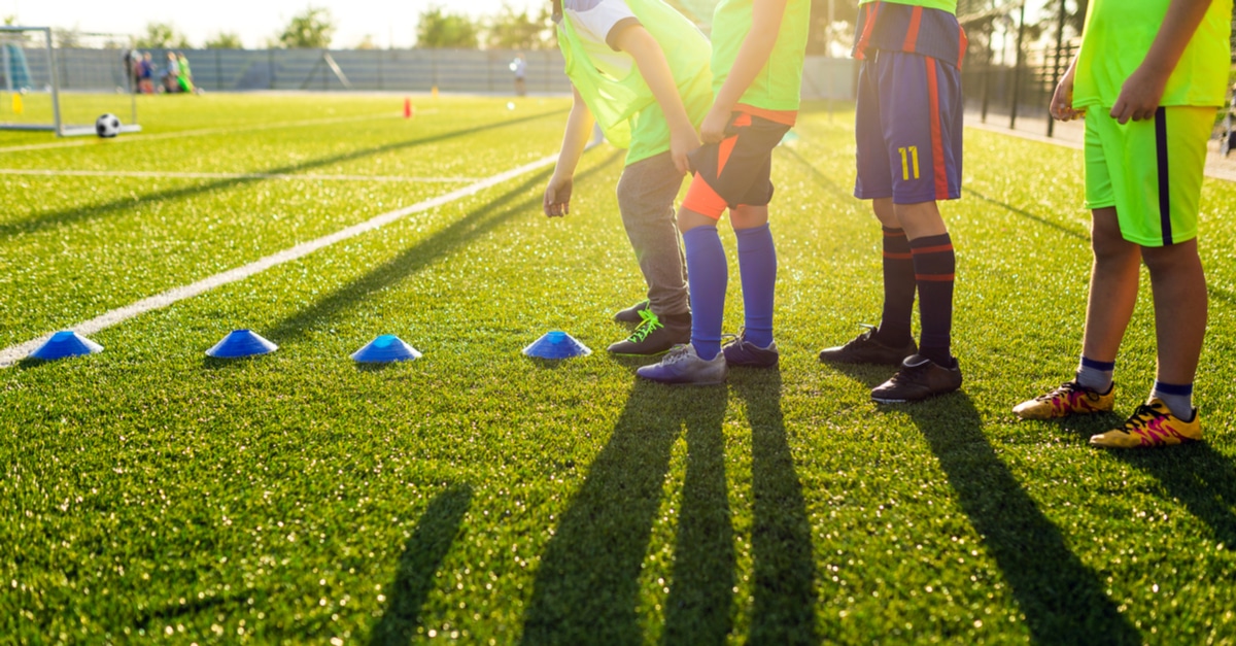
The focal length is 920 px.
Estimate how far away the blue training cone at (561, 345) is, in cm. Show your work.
Edge pixels: (522, 350), (591, 350)
True size ≈ 24.9 cm
Size in the image = 591 - 522 = 69 px
Distance = focal length · true size / size in the image = 920 · 24.9 / 69 = 332.0 cm
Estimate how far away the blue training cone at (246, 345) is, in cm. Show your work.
Edge pixels: (206, 354), (276, 344)
True size ≈ 25.4 cm
Size in the image = √((276 - 206)² + (354 - 344)²) = 71 px
Distance = focal length · true size / size in the image = 920 · 25.4 / 71 = 329.1 cm
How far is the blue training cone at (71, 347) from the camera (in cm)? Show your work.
Edge pixels: (29, 356), (101, 346)
True size ≈ 26.1 cm
Size in the image = √((101 - 29)² + (356 - 346)²) = 73 px
Distance = focal length · true size / size in the image = 920 · 26.1 / 73 = 328.9 cm
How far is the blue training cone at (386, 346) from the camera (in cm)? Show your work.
Edge pixels: (351, 358), (419, 351)
True size ≈ 24.1 cm
Size in the image = √((419 - 351)² + (358 - 351)²) = 68 px
Distance = focal length · true size / size in the image = 920 · 24.1 / 68 = 326.1 cm
